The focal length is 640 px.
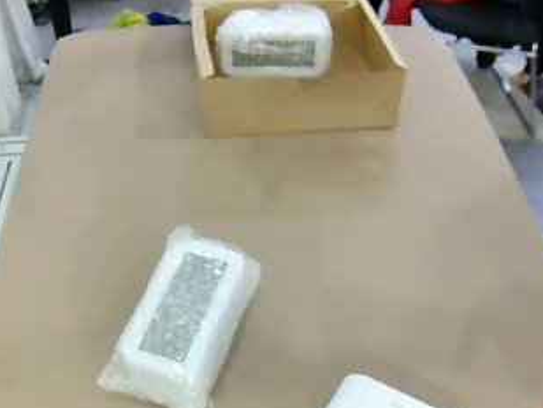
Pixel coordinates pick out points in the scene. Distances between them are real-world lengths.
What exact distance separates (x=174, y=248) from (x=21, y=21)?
1949 millimetres

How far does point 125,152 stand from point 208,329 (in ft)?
1.026

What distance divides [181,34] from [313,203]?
1.311 ft

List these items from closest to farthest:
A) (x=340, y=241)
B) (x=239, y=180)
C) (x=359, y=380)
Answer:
(x=359, y=380) → (x=340, y=241) → (x=239, y=180)

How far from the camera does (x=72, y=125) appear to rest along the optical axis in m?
0.785

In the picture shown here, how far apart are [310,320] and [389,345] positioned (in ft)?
0.254

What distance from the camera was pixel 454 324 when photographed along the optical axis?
23.48 inches

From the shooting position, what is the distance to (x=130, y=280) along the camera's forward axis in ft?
2.016

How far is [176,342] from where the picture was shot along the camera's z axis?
1.644ft

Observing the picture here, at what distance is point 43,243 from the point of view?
0.643 metres

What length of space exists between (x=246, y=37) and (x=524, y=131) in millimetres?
1865

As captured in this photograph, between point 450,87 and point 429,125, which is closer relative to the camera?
point 429,125

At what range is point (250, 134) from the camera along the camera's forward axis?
0.780 metres

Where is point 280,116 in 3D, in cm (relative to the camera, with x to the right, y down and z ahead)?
(1.1, -10.5, 76.8)

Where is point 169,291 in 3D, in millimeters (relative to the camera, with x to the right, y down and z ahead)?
(-86, 73, 537)

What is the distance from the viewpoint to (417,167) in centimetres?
75.5

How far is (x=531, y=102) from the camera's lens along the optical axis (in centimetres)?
251.9

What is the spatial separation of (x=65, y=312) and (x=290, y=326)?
0.214 m

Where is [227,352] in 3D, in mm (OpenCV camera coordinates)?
(-37, 126, 538)

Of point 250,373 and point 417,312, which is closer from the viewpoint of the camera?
point 250,373

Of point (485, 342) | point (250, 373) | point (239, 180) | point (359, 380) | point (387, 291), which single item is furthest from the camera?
point (239, 180)

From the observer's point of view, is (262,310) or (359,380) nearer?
(359,380)

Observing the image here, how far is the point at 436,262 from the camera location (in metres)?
0.649
